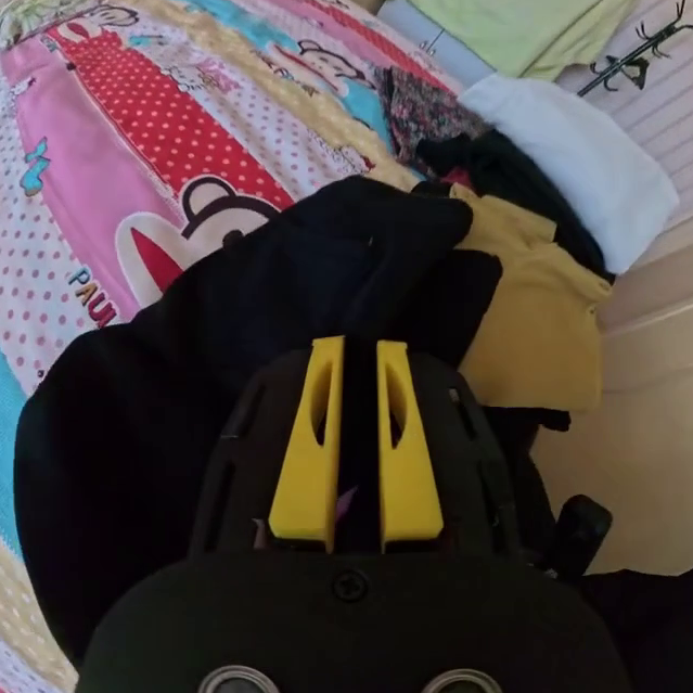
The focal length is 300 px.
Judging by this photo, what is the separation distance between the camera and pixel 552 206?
1.169 ft

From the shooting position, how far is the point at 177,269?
294mm

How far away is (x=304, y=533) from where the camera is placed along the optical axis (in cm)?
6.1

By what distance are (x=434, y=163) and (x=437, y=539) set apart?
19.96 inches

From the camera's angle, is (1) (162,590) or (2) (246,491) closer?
(1) (162,590)

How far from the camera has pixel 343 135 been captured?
453 millimetres

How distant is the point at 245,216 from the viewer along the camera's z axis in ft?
1.14

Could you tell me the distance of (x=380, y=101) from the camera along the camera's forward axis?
1.638ft

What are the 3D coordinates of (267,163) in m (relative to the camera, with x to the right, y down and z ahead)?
(-0.113, -0.255, 0.377)

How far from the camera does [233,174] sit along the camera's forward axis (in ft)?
1.15

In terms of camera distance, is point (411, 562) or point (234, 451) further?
point (234, 451)

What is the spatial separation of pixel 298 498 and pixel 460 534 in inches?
1.52

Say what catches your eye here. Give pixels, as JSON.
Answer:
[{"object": "yellow garment", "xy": [534, 326]}, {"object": "folded white cloth", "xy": [577, 153]}, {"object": "black pants", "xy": [165, 381]}]

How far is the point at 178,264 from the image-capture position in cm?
29.6

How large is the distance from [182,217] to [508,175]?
17.54 inches

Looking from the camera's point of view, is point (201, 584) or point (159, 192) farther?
point (159, 192)

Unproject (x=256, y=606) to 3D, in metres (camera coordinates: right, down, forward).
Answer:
(-0.017, 0.047, 0.042)

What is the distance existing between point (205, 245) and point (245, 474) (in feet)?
1.04
